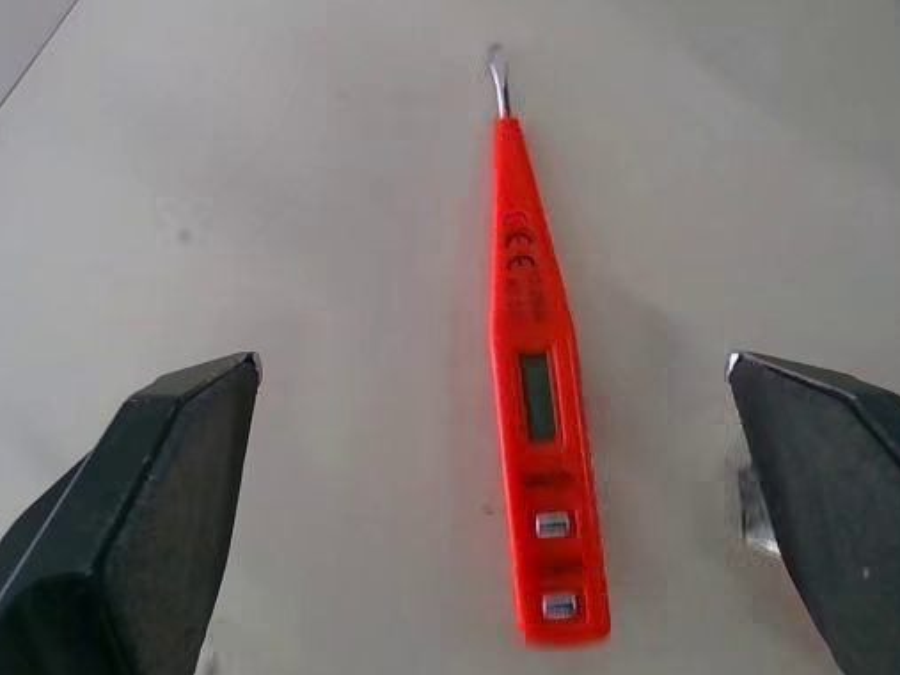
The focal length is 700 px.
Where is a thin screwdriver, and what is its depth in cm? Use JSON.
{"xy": [544, 444], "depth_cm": 12.6}
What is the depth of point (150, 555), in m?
0.07
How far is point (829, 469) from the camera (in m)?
0.08
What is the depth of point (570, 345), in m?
0.13
